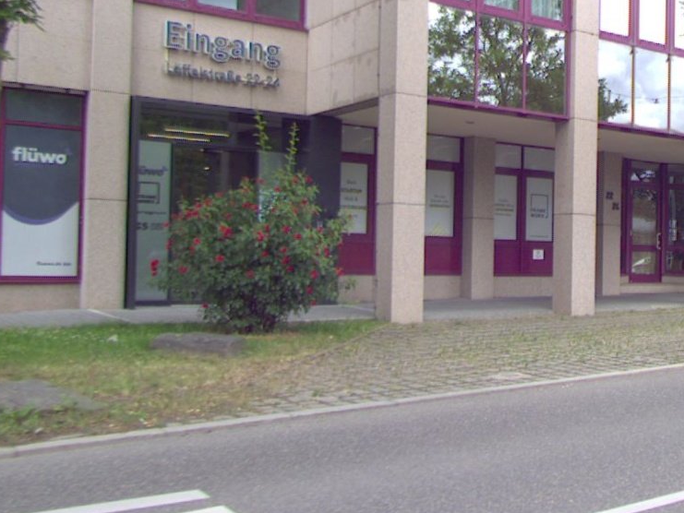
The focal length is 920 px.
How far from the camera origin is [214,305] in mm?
12323

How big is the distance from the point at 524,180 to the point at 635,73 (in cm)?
393

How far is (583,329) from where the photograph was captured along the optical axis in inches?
536

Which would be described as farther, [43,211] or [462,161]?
[462,161]

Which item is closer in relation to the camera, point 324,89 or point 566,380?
point 566,380

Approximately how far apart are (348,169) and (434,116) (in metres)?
2.12

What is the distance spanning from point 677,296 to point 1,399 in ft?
51.3

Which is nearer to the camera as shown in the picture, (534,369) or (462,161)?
(534,369)

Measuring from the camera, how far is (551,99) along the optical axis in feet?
52.6

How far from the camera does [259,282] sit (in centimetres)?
1196

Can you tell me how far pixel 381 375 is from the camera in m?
9.53

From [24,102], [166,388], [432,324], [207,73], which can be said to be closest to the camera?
[166,388]

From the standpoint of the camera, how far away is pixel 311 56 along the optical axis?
17.2 metres

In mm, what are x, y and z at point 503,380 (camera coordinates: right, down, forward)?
(1618, 1195, 9068)

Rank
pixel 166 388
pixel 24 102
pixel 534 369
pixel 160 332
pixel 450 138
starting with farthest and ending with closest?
pixel 450 138 → pixel 24 102 → pixel 160 332 → pixel 534 369 → pixel 166 388

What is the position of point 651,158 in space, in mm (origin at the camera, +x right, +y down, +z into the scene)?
(7835, -2403, 22313)

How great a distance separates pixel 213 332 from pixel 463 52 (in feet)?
20.4

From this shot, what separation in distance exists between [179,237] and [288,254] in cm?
177

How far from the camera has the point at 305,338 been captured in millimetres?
12091

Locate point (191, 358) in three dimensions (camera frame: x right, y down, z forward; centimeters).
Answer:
(-152, 102, 1007)

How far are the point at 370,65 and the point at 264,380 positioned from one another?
7520 millimetres

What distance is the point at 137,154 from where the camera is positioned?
1630 cm

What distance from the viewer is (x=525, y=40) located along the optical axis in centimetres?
1573
